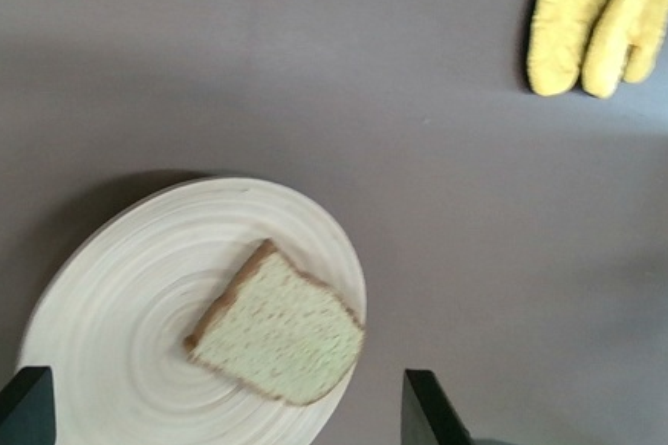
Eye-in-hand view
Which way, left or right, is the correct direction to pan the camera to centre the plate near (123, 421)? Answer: left
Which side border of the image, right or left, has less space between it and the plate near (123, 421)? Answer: left
